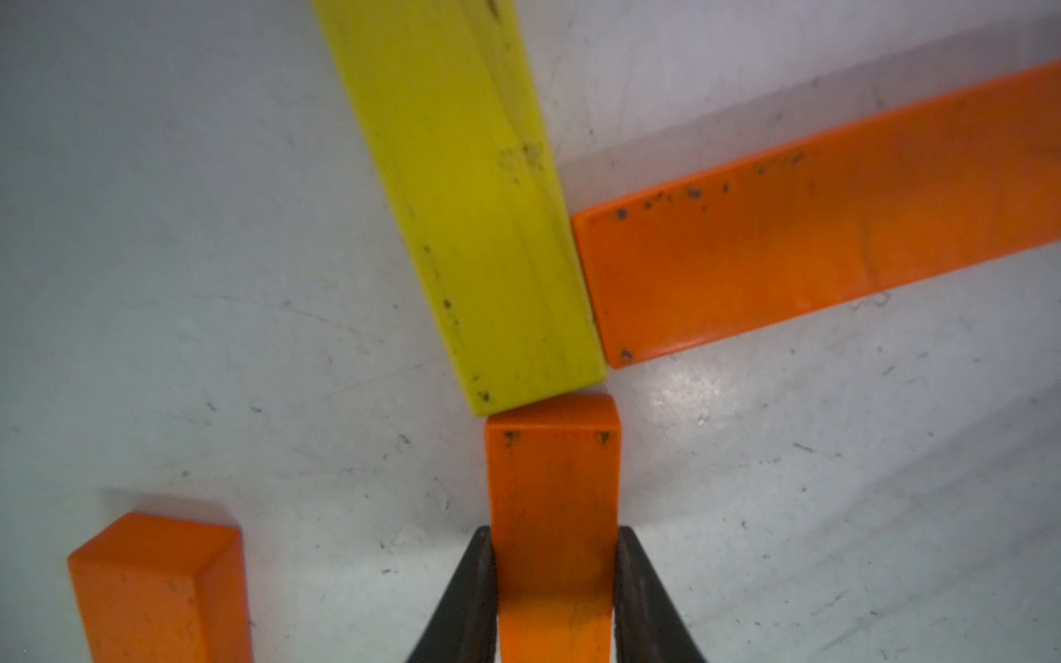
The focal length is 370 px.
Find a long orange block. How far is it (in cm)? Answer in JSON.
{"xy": [804, 230], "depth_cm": 6.4}
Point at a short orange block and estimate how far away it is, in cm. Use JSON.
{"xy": [554, 488], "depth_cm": 7.9}
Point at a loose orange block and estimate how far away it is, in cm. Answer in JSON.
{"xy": [161, 592], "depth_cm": 8.8}
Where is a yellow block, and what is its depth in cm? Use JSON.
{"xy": [477, 219], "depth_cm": 6.2}
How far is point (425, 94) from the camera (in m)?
0.056
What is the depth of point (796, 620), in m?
0.113
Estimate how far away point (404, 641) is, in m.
0.112
